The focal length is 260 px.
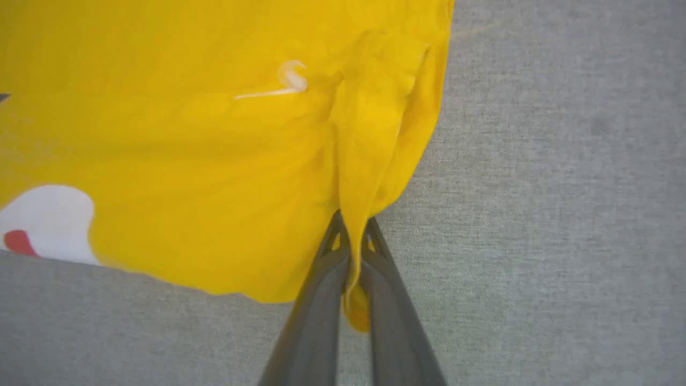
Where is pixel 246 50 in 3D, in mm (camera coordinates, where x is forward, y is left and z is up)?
(112, 41, 61)

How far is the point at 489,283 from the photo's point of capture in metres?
0.108

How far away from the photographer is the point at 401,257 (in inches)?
4.31

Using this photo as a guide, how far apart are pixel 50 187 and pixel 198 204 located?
0.081 meters

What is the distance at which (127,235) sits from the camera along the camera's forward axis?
0.119m

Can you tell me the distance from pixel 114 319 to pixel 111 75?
0.119 metres

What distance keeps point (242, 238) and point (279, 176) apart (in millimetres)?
32

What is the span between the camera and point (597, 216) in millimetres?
103

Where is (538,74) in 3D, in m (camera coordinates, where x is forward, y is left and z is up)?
(0.104, -0.078, 0.047)

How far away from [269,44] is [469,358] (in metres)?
0.160

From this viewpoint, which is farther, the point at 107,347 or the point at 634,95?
the point at 107,347

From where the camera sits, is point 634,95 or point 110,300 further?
point 110,300

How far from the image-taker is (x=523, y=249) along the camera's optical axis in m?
0.106

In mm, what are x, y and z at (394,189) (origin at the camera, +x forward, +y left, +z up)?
(101, -20, 1)

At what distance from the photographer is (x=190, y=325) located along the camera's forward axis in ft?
0.404

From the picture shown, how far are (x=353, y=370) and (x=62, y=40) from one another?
0.692 feet

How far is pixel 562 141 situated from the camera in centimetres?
10.3

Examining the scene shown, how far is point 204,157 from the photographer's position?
11.5 centimetres

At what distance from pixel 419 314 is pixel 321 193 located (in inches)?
2.59

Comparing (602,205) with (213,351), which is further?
(213,351)

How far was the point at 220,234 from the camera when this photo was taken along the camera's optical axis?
11.6 cm
